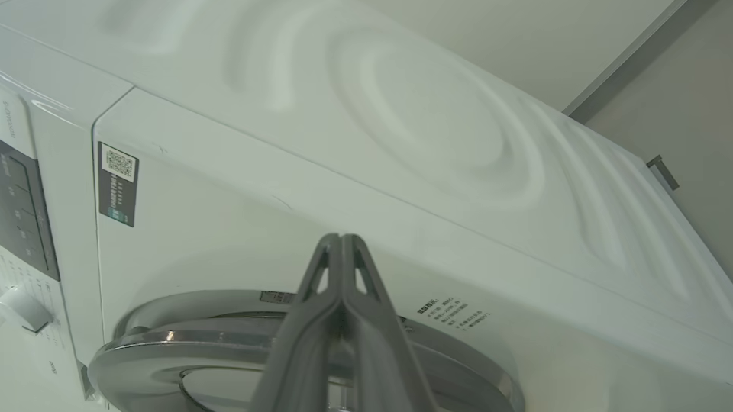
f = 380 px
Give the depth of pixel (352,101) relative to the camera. Around 32.9 cm
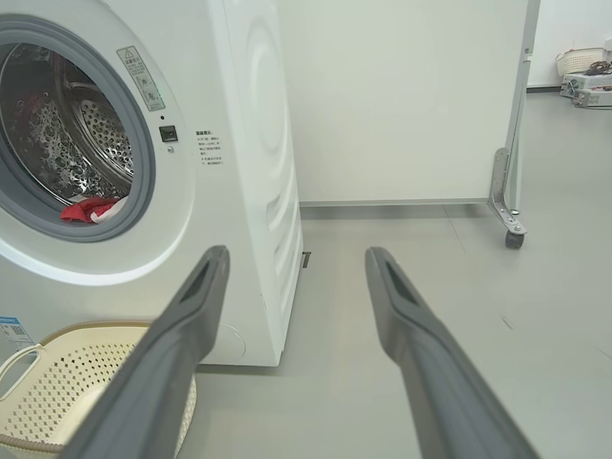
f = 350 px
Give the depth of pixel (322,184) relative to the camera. Around 108.3 cm
